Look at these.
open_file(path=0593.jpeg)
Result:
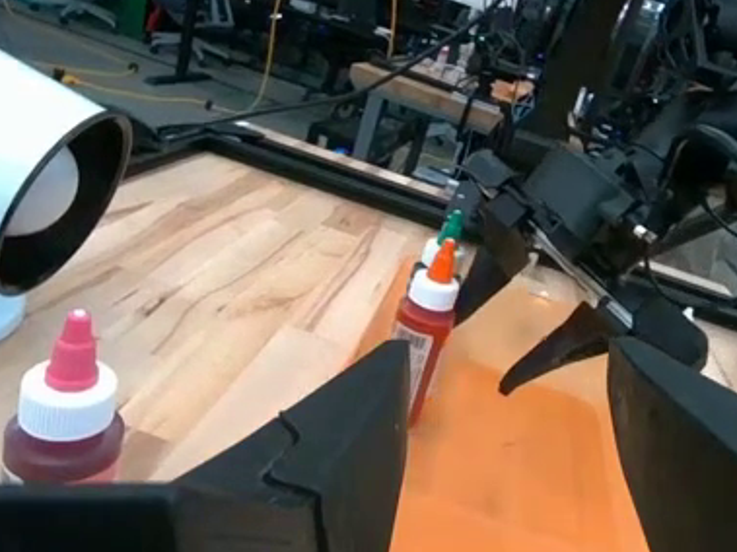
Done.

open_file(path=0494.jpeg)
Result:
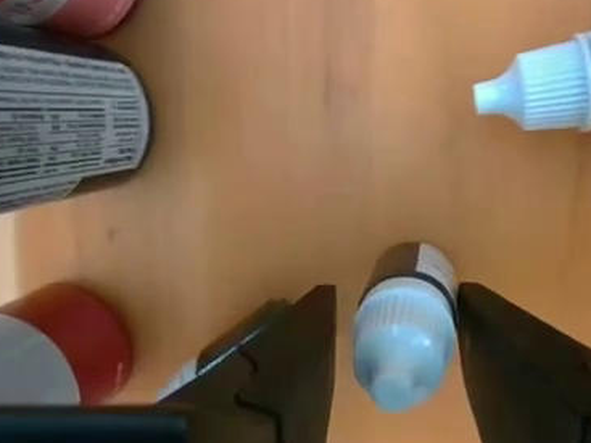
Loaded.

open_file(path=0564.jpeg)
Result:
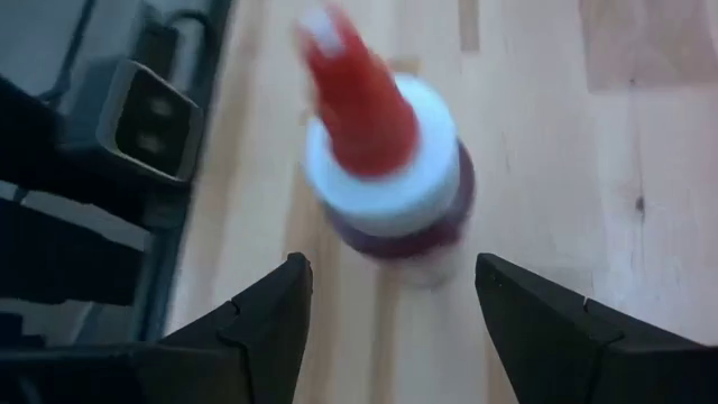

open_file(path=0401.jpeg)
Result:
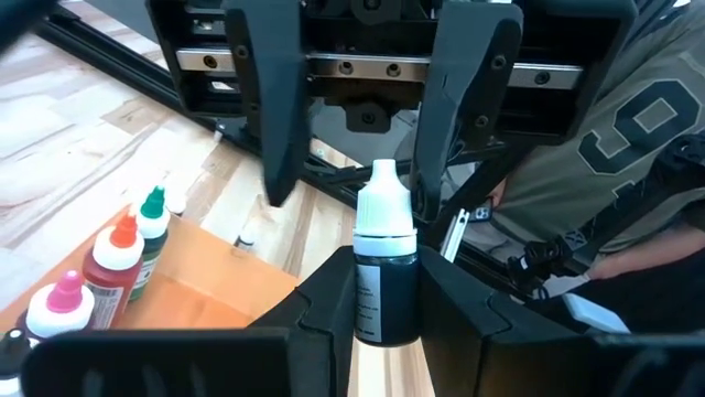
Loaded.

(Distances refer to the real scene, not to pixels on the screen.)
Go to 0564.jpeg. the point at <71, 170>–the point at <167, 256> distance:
5.5 centimetres
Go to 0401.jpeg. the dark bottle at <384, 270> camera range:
9.2 centimetres
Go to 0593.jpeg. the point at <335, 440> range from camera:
7.1 centimetres
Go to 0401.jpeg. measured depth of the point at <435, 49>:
12.4 centimetres
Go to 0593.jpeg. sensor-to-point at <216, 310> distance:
47.0 centimetres
